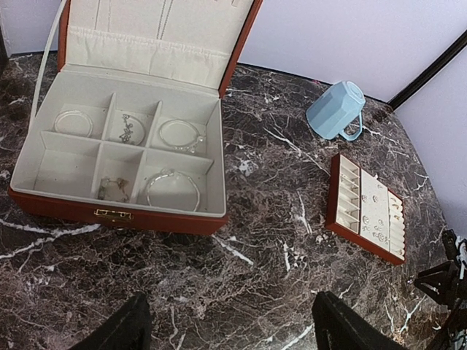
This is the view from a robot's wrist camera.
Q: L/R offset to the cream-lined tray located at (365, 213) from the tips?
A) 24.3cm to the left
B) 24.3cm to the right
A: B)
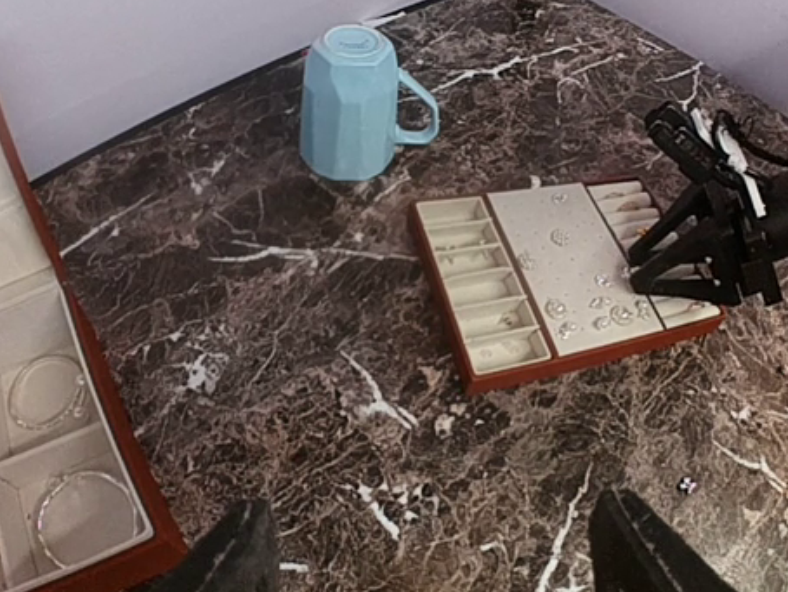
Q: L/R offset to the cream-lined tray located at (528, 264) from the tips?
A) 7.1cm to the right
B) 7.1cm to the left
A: A)
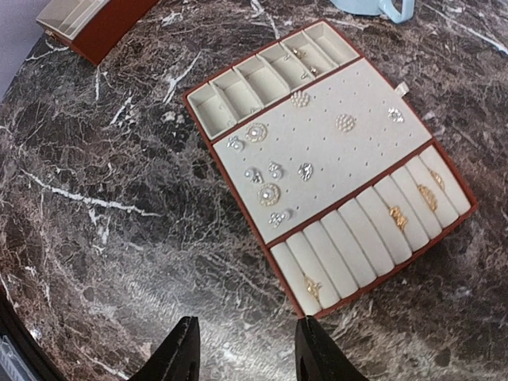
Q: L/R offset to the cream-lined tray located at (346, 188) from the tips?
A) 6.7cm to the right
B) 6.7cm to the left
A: A)
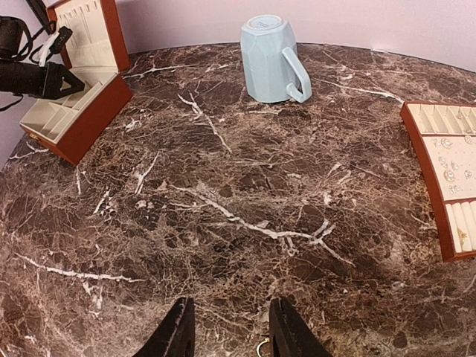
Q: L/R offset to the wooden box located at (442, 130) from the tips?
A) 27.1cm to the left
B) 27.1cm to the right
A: B)
